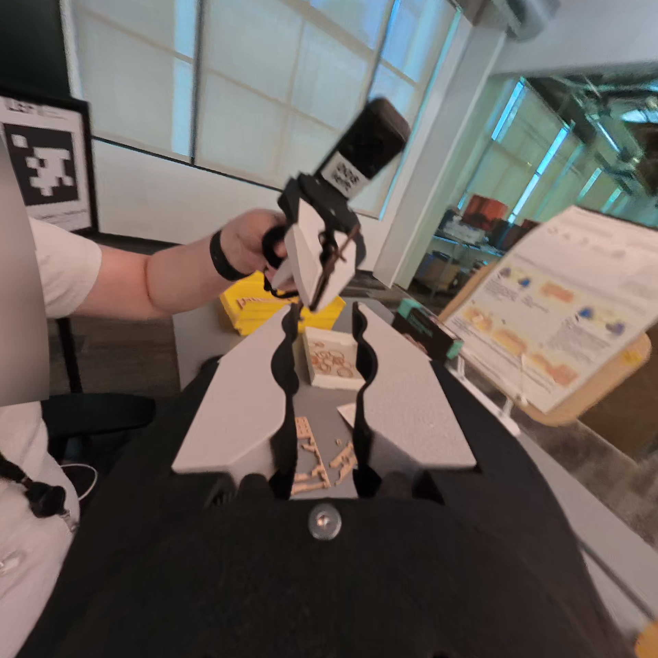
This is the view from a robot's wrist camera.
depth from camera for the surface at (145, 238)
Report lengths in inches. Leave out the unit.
101.2
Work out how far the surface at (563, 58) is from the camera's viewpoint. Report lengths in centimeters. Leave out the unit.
234.5
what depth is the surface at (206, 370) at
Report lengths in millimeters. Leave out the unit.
90
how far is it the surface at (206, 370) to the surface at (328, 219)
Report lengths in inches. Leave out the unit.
7.7
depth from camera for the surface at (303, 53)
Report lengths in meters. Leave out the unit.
2.401
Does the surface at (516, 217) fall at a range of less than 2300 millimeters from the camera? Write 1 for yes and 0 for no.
0
